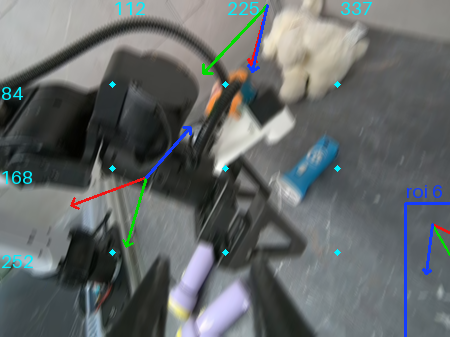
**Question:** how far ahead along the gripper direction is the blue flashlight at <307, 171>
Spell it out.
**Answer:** Twenty-five centimetres.

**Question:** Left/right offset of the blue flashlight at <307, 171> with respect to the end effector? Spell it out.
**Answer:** Fifteen centimetres to the right.

